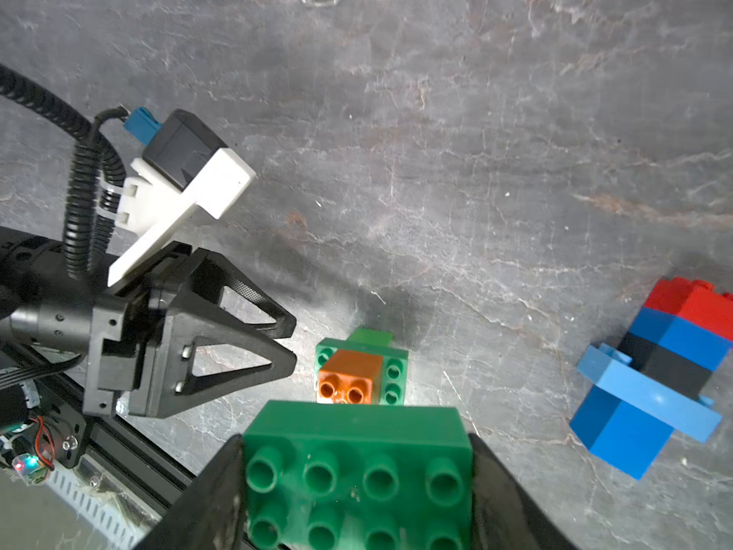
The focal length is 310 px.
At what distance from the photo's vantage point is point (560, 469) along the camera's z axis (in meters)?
0.242

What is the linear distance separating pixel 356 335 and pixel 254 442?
0.543ft

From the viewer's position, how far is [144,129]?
153mm

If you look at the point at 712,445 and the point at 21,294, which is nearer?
the point at 21,294

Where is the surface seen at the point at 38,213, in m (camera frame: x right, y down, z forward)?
(-0.375, -0.065, 0.335)

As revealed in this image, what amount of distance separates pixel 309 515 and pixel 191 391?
0.128 meters

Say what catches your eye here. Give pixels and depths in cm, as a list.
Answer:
- green brick [356,429]: 8.9 cm

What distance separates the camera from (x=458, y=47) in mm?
235

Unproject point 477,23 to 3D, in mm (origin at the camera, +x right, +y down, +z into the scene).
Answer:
(82, -174, 231)

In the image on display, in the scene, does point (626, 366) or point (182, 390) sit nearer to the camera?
point (182, 390)

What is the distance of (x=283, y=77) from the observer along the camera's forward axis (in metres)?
0.264

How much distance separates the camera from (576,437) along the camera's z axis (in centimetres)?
23.8

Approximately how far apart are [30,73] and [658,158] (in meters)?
0.594

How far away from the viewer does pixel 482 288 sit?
0.244m

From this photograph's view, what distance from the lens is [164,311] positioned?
0.532ft

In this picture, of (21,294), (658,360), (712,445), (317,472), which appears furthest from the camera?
(712,445)

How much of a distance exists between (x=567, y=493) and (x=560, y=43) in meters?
0.309

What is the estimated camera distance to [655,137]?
0.214 metres
